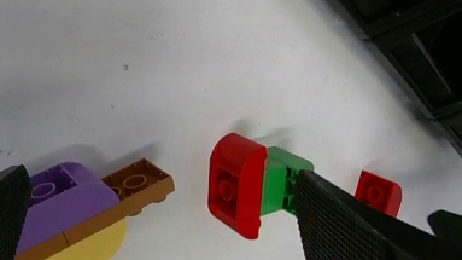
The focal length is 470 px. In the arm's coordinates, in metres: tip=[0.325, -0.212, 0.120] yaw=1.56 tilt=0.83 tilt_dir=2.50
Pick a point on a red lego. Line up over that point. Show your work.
Red lego: pixel (379, 192)
Spot straight below the gripper: (49, 110)
Error right in the picture ≈ 0.268 m
Error up in the picture ≈ -0.098 m
Picture right, in the arm's axes = (cos(yaw), sin(yaw)) = (cos(1.56), sin(1.56)) = (0.011, 1.000)
Picture up, in the arm's axes = (-sin(yaw), cos(yaw)) = (-1.000, 0.011)
Move = error right * picture right + error up * picture up = 0.268 * (0.011, 1.000) + (-0.098) * (-1.000, 0.011) = (0.101, 0.267) m
Goal = tip + move = (0.325, -0.212) + (0.101, 0.267) = (0.426, 0.055) m
Length of the move = sqrt(0.101^2 + 0.267^2) = 0.285 m
Already lined up (within 0.02 m)? 0.285 >= 0.02, so no
